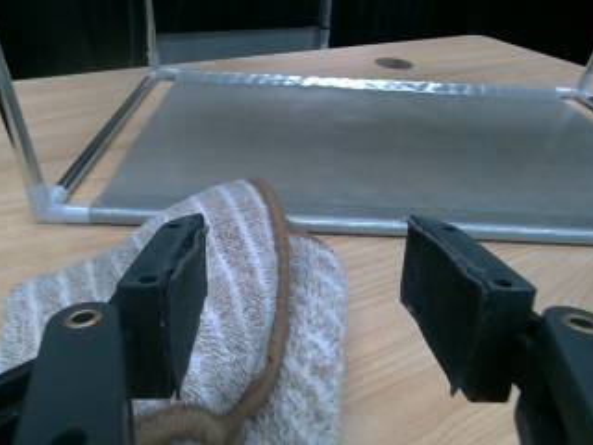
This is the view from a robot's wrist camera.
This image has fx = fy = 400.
nearer to lens (point column 280, row 86 / point column 408, row 186) ... point column 408, row 186
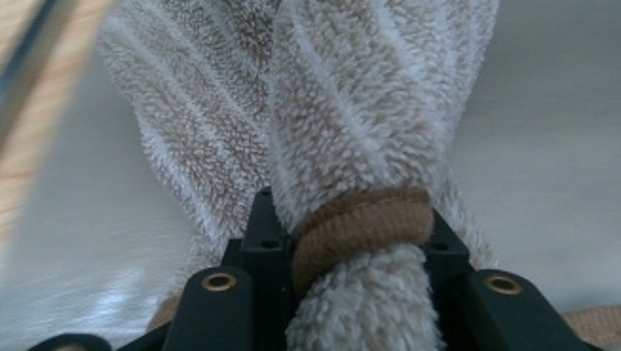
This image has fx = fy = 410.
nearer to lens (point column 515, row 82 / point column 407, row 268) ... point column 407, row 268
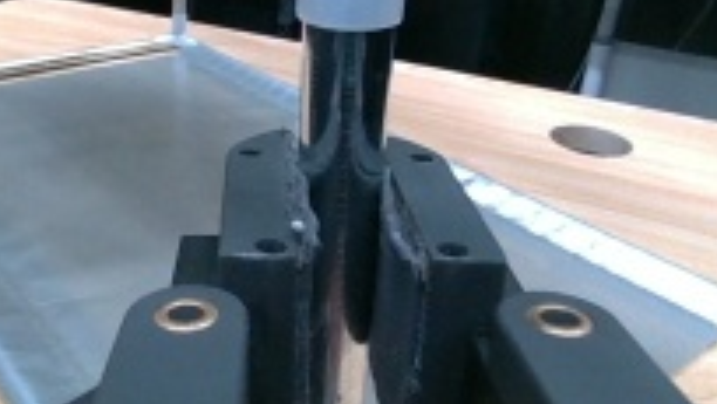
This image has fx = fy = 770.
nearer to lens (point column 423, row 223 / point column 483, row 50) ... point column 423, row 223
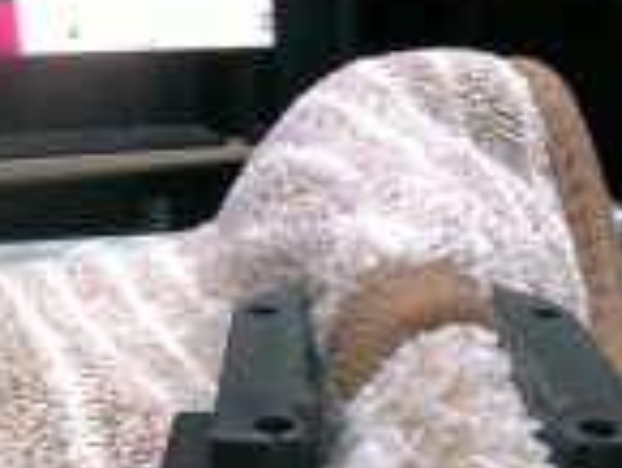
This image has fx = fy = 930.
nearer to lens (point column 585, row 251 / point column 598, row 362) ... point column 598, row 362
